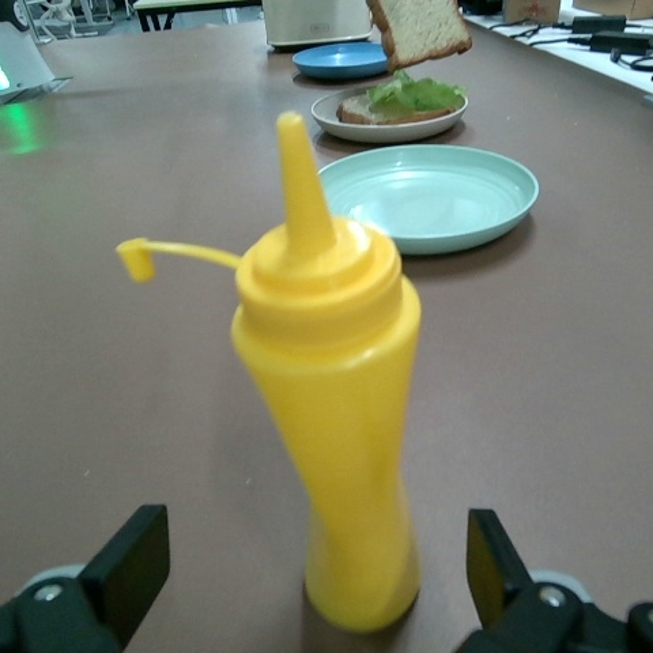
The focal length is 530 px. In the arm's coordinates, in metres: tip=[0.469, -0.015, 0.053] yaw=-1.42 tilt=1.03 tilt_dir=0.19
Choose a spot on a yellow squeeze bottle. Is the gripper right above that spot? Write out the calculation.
Yellow squeeze bottle: at (327, 395)
Going straight down, the gripper lands at: (322, 520)
Gap right in the image ≈ 0.008 m
Gap up in the image ≈ -0.002 m
Image right, in the arm's axes = (cos(yaw), sin(yaw)) = (cos(-1.42), sin(-1.42)) = (0.150, -0.989)
Image up, in the arm's axes = (-sin(yaw), cos(yaw)) = (0.989, 0.150)
Move = gap right × image right + gap up × image up = 0.008 × (0.150, -0.989) + (-0.002) × (0.989, 0.150) = (-0.001, -0.008) m
Goal = tip + move = (0.469, -0.015) + (-0.001, -0.008) = (0.468, -0.023) m
Length of the move = √((-0.001)² + (-0.008)²) = 0.008 m
Lined up (within 0.02 m)? 0.008 < 0.02, so yes
